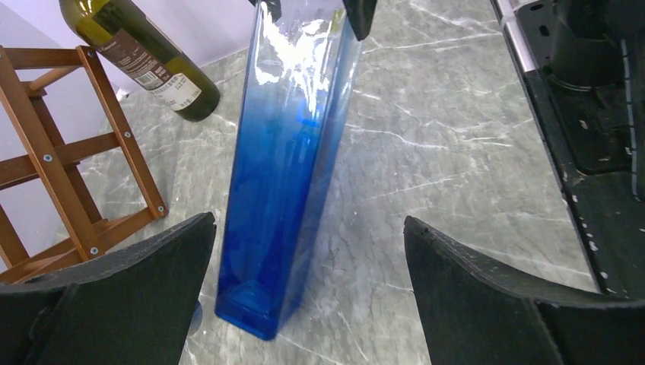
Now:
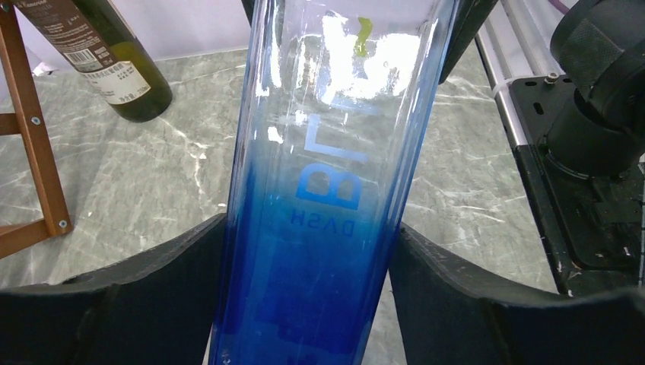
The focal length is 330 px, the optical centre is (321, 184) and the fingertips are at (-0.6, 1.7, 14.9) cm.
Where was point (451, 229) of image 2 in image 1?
[463, 160]
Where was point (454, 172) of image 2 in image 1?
[464, 110]
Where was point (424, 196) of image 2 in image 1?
[438, 136]
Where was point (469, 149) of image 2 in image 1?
[478, 85]
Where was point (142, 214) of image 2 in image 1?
[214, 193]
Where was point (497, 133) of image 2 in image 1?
[504, 65]
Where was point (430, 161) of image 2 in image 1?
[441, 104]
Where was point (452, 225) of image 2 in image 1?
[463, 157]
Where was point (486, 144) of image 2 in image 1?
[494, 78]
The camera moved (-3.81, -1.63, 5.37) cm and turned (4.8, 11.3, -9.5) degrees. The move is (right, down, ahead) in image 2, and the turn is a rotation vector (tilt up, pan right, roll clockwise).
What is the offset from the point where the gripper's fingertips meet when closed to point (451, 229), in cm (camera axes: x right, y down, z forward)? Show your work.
In image 1: (463, 160)
Lens distortion: small
Without the rotation = (463, 160) rotated by (-4.8, -11.3, 9.5) degrees = (391, 205)
Shift in x = 391 - 451 = -60 px
Pixels from centre = 391 - 321 = 70 px
Depth = (focal length * move right - pixels from centre * move ahead) / shift = (330 * (-3.81) - 70 * 5.37) / (-60) = (-1257.3 - 375.9) / (-60) = -1633.2 / (-60) = 27.2 cm
Right of the camera = (x - centre x) * depth / focal length = (451 - 321) * 27.2 / 330 = 10.7 cm
Down from the camera = (y - centre y) * depth / focal length = (229 - 184) * 27.2 / 330 = 3.7 cm
Offset = (right, down, depth) - fingertips = (10.7, 3.7, 27.2) - (-0.6, 1.7, 14.9) = (11.3, 2.0, 12.3) cm
Would the fingertips close on that exact spot? no
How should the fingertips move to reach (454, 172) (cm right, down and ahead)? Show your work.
In image 1: (464, 110)
Lens distortion: small
Without the rotation = (464, 110) rotated by (-4.8, -11.3, 9.5) degrees = (398, 160)
Shift in x = 398 - 454 = -56 px
Pixels from centre = 398 - 321 = 77 px
Depth = (focal length * move right - pixels from centre * move ahead) / shift = (330 * (-3.81) - 77 * 5.37) / (-56) = (-1257.3 - 413.49) / (-56) = -1670.79 / (-56) = 29.8 cm
Right of the camera = (x - centre x) * depth / focal length = (454 - 321) * 29.8 / 330 = 12.0 cm
Down from the camera = (y - centre y) * depth / focal length = (172 - 184) * 29.8 / 330 = -1.1 cm
Offset = (right, down, depth) - fingertips = (12.0, -1.1, 29.8) - (-0.6, 1.7, 14.9) = (12.6, -2.8, 14.9) cm
Would the fingertips close on that exact spot? no
